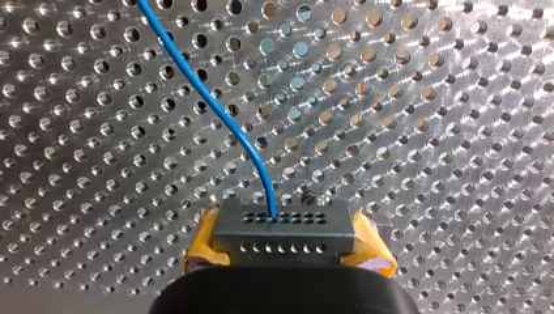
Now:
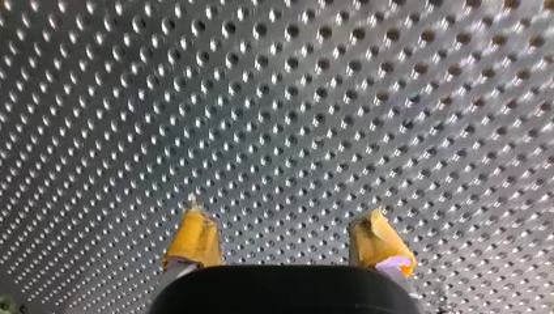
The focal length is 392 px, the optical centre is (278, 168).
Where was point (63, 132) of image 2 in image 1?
out of view
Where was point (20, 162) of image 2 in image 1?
out of view
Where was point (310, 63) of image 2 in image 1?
out of view
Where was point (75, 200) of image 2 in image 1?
out of view
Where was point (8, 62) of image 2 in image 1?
out of view
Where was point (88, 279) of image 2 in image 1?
out of view
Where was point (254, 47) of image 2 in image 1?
out of view
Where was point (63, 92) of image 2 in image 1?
out of view
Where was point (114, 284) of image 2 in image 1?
out of view
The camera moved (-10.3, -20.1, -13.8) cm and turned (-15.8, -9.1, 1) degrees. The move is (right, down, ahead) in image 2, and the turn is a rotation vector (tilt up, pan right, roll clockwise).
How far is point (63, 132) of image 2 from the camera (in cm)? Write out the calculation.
Match in image 1: out of view, so can't triangulate
Depth by eye ≈ 33.0 cm
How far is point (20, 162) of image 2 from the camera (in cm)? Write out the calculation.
Match in image 1: out of view, so can't triangulate
Depth by eye ≈ 36.3 cm
